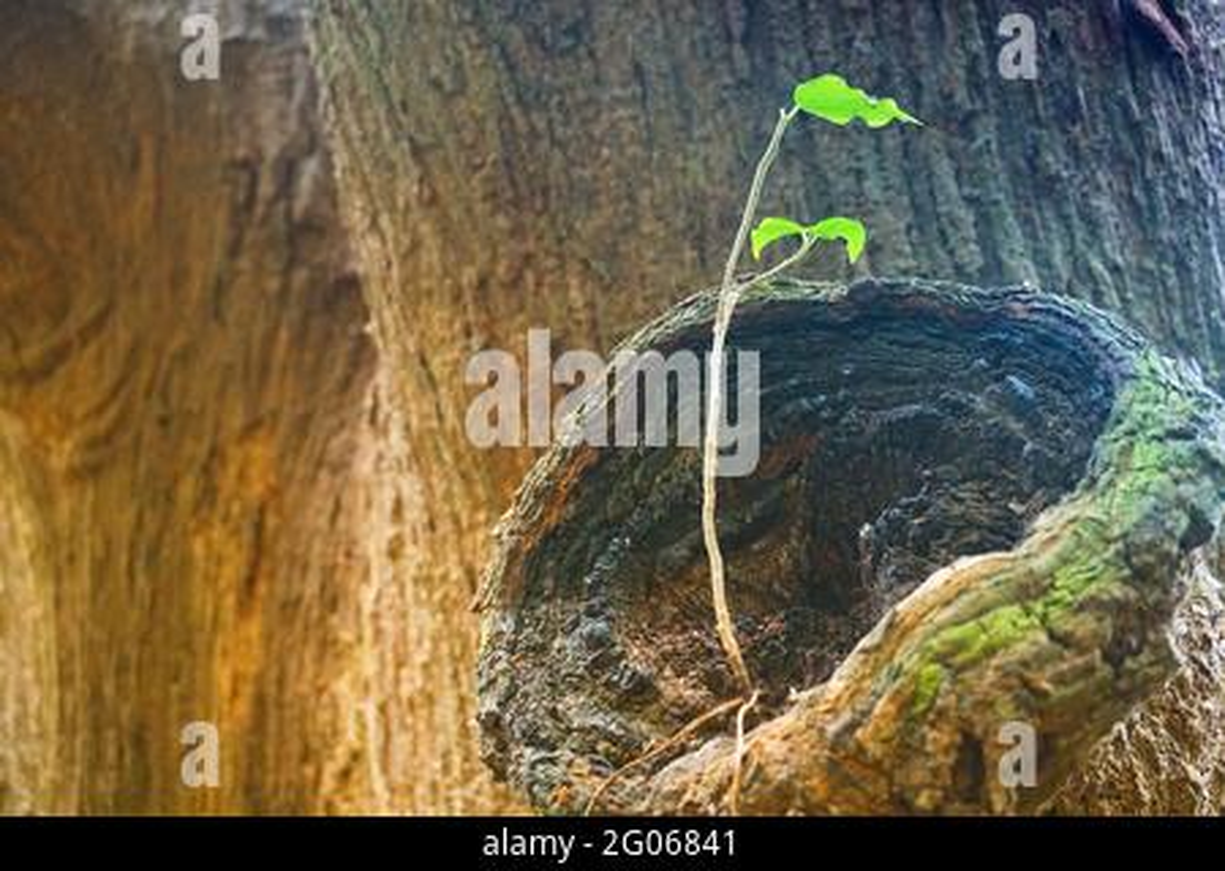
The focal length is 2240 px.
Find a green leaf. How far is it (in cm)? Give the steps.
Pixel: (847, 104)
Opposite edges: (796, 91), (918, 121)
Size in the image = sqrt((918 - 796)^2 + (121 - 91)^2) = 126 px
Actual size: about 4.1 cm
Depth = focal length * actual size / size in the image = 2240 * 4.1 / 126 = 72.9 cm
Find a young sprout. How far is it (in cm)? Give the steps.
Pixel: (730, 292)
Opposite edges: (736, 679), (828, 74)
Size in the image = sqrt((828 - 736)^2 + (679 - 74)^2) = 612 px
Actual size: about 20.1 cm
Depth = focal length * actual size / size in the image = 2240 * 20.1 / 612 = 73.6 cm
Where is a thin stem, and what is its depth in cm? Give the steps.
Pixel: (720, 406)
Opposite edges: (736, 679), (779, 112)
Size in the image = sqrt((779 - 736)^2 + (679 - 112)^2) = 569 px
Actual size: about 18.7 cm
Depth = focal length * actual size / size in the image = 2240 * 18.7 / 569 = 73.6 cm
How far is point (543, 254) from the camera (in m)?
0.976
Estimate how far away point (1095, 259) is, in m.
0.870
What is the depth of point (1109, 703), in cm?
62.9
